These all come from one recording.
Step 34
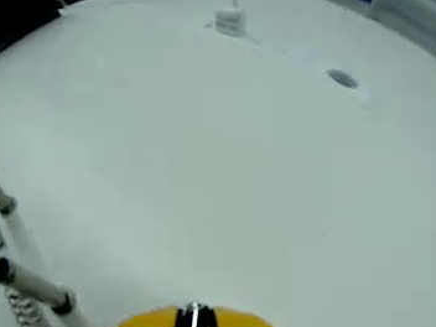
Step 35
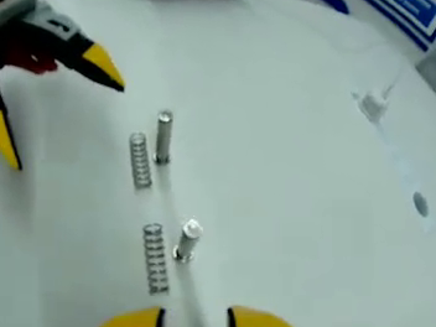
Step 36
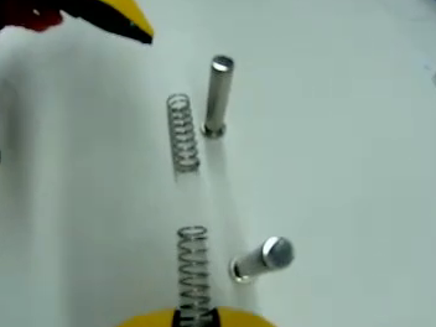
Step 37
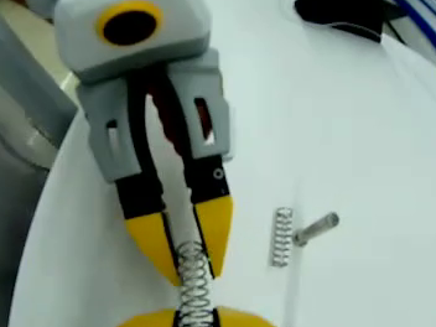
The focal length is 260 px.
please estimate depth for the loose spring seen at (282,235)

0.223 metres

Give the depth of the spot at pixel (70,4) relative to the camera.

0.074 metres

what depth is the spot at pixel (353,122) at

0.317 metres

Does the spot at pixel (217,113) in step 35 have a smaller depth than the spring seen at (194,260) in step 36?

no

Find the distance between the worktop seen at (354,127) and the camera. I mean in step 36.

0.190 metres

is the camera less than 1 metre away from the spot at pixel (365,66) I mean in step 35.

yes

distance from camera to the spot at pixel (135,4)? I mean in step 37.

0.083 metres

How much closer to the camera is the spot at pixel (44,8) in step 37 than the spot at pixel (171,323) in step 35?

0.075 metres

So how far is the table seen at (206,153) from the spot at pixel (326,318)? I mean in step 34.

0.136 metres

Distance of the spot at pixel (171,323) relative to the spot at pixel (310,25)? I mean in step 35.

0.668 metres

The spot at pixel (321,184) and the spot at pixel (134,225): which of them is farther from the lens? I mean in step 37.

the spot at pixel (321,184)

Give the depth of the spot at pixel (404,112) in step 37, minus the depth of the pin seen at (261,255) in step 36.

0.285 metres

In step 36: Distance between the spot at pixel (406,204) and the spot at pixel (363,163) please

0.051 metres

